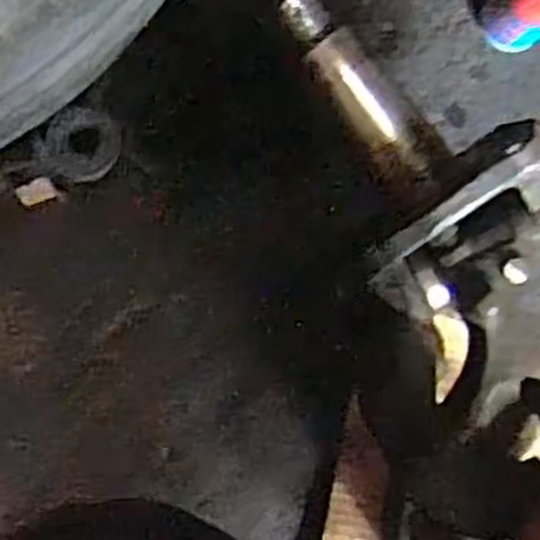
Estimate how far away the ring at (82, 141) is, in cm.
62.4
